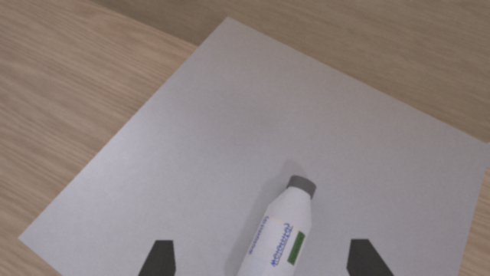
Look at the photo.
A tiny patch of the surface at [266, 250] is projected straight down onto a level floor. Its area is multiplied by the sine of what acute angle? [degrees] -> ~66 degrees
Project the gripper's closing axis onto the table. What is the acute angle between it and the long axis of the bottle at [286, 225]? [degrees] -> ~63 degrees
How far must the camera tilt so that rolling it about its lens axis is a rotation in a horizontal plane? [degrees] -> ~26 degrees
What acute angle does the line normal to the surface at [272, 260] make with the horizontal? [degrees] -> ~87 degrees
